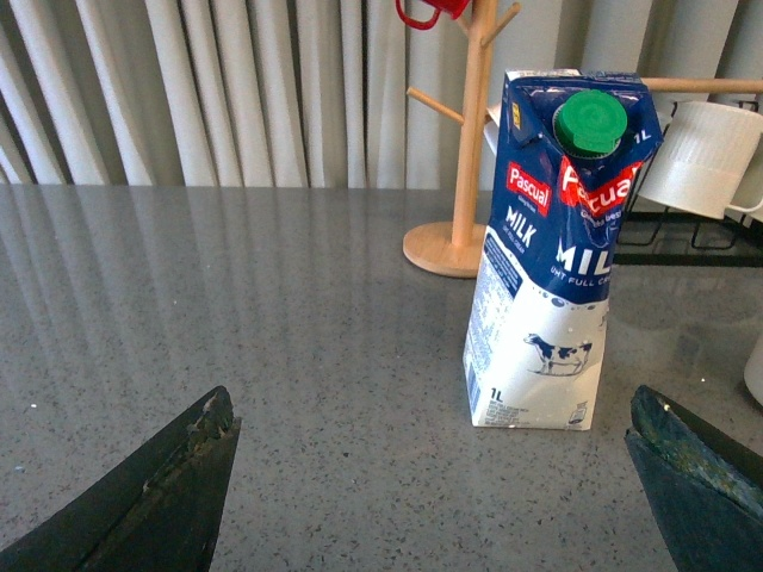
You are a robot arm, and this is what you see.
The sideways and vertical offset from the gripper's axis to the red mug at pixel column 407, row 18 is 15 mm to the right and 71 mm up.
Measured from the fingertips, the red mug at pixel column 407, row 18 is 414 mm away.
